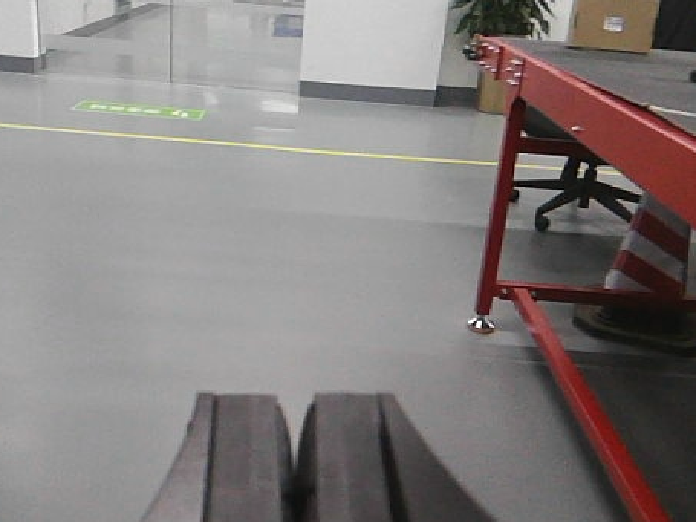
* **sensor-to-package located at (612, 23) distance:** 221 centimeters
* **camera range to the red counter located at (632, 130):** 130 centimeters
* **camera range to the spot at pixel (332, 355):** 197 centimeters
